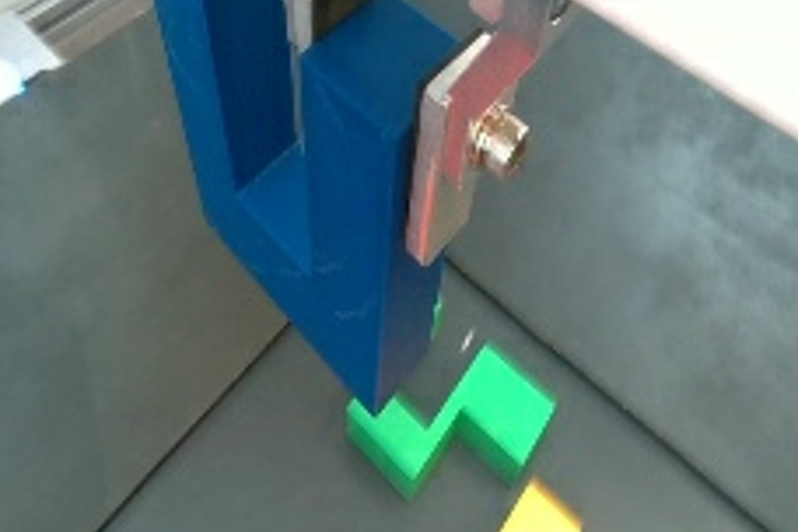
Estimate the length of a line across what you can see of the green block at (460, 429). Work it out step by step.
True size ≈ 12.5 cm
Opposite edges: (376, 464), (545, 395)
Apparent size = √((545 − 376)² + (464 − 395)²) = 183 px
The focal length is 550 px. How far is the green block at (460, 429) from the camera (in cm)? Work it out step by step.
Depth = focal length × true size ÷ apparent size = 550 × 12.5 ÷ 183 = 37.6 cm
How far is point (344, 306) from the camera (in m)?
0.18
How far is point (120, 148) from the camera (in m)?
0.38
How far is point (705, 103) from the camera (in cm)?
36.2
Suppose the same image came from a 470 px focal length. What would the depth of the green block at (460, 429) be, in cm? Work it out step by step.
Depth = focal length × true size ÷ apparent size = 470 × 12.5 ÷ 183 = 32.1 cm
